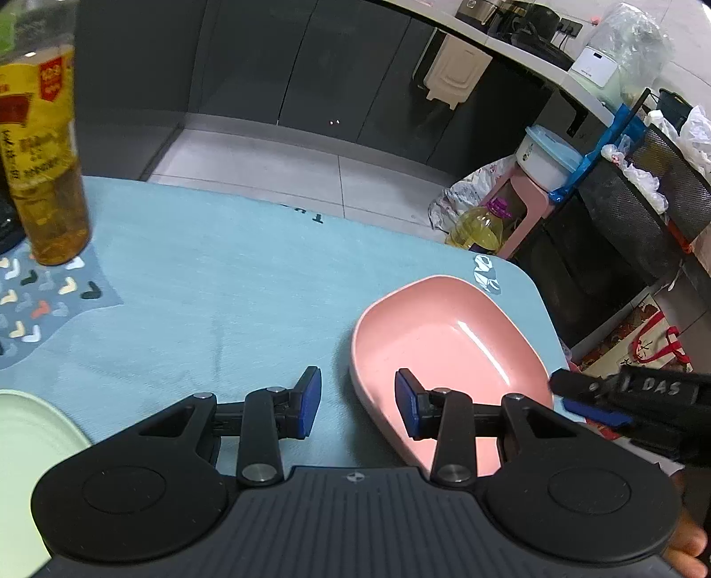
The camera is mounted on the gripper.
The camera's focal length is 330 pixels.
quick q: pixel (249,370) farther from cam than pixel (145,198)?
no
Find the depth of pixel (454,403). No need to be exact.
0.09 m
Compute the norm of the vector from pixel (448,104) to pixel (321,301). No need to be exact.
1.25 m
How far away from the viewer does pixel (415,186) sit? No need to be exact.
1.42 m
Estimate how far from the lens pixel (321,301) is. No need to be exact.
0.22 m
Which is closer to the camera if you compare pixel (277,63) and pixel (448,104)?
pixel (277,63)
